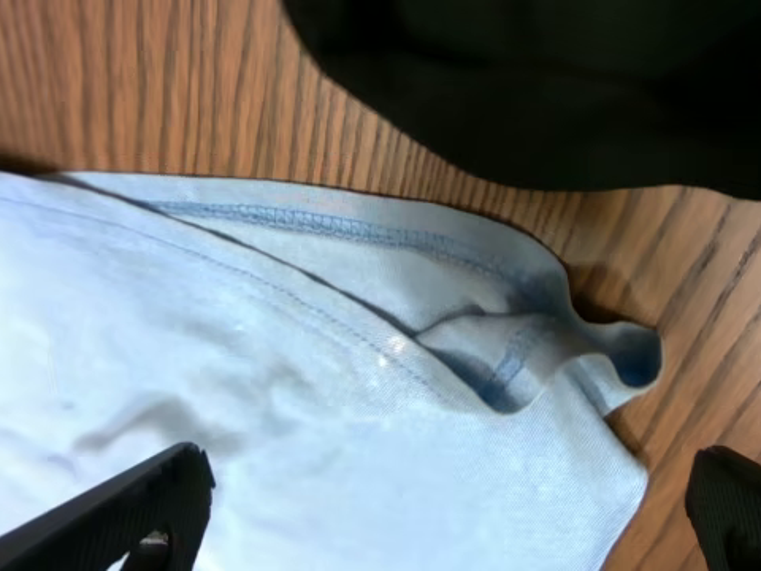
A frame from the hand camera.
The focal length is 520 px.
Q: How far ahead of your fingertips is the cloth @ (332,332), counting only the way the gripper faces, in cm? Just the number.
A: 7.2
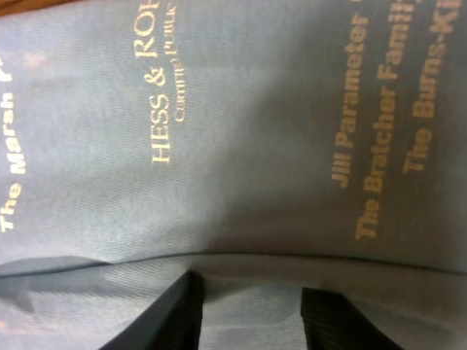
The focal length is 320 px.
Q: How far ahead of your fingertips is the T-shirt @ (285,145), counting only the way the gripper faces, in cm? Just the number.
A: 1.7
